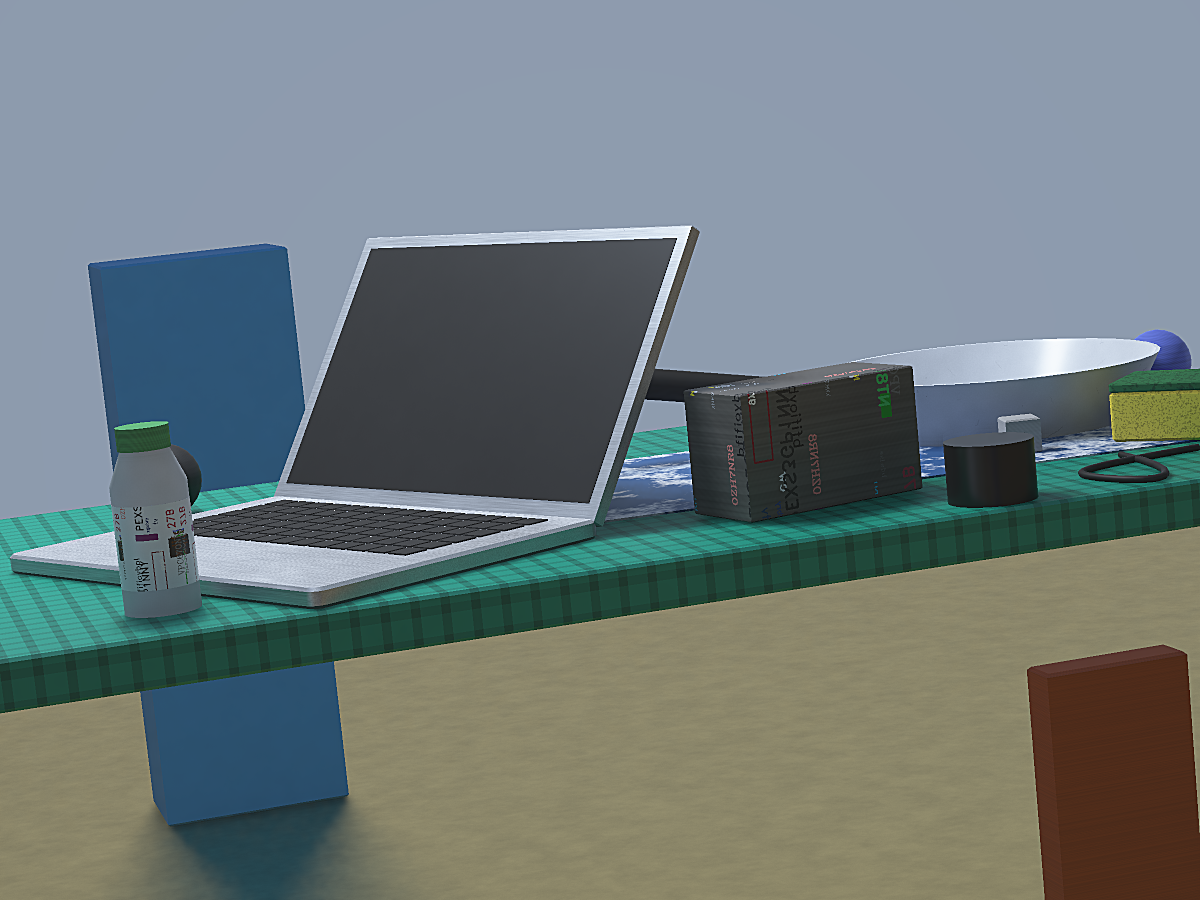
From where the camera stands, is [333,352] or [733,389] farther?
[333,352]

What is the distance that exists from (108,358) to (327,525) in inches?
119.99

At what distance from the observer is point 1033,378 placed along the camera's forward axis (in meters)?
1.820

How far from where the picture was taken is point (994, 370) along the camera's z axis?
204.3 centimetres

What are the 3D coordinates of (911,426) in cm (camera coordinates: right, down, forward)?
(19.1, -1.4, 168.3)

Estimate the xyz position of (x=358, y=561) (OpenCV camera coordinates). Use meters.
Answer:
(-0.138, 0.064, 1.564)

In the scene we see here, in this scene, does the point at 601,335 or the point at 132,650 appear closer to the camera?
the point at 132,650

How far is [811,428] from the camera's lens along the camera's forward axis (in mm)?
1644

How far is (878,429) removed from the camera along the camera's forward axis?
167.0 centimetres

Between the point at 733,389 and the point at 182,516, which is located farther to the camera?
the point at 733,389

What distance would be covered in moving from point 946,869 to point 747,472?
2547mm

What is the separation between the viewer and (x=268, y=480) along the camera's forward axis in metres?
4.728

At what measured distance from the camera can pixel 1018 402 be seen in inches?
72.03

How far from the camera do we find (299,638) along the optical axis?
4.871ft

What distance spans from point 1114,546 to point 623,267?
4.899m

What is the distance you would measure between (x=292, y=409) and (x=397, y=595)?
10.649ft

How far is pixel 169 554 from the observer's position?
1.517m
